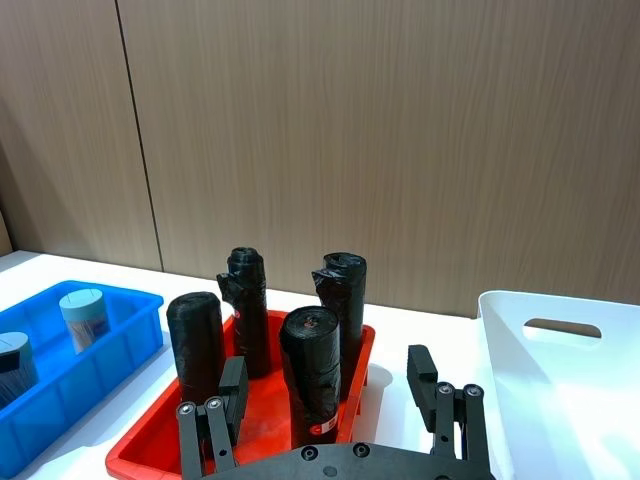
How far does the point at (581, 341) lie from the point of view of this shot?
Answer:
44.0cm
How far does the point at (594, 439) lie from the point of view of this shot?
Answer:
39.1cm
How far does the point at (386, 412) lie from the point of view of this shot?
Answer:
43.2cm
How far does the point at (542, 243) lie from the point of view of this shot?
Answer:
53.1cm
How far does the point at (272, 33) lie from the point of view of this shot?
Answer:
54.7cm
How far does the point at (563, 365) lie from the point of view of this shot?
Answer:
44.6cm
